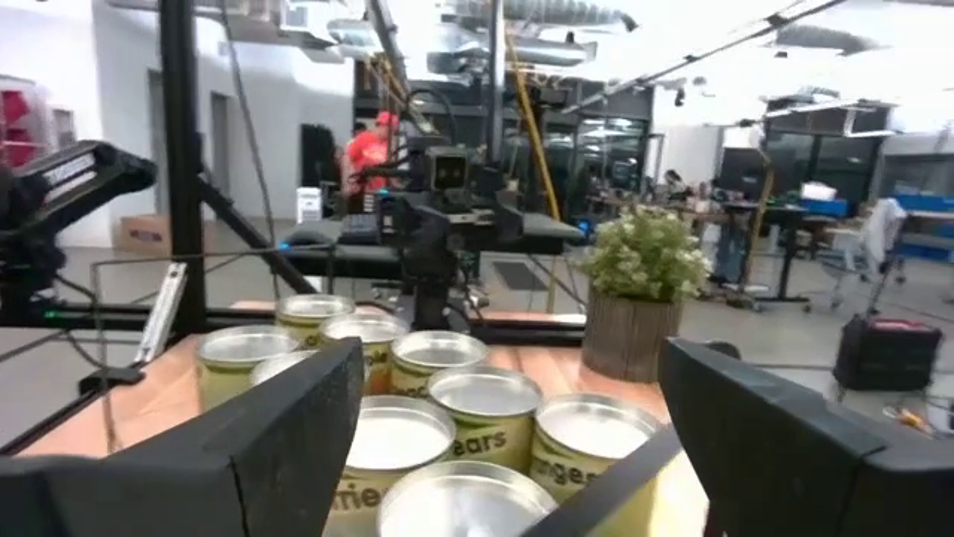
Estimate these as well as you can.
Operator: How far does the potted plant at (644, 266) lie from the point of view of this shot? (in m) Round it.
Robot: About 0.63m from the camera.
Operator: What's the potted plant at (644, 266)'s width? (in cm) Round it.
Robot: I'd put it at 14cm.
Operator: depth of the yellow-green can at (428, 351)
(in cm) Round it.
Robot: About 33cm from the camera.
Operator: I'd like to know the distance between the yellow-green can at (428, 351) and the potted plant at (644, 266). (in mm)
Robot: Around 397mm, point to point.
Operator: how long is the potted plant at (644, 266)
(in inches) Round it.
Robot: It comes to about 9in.
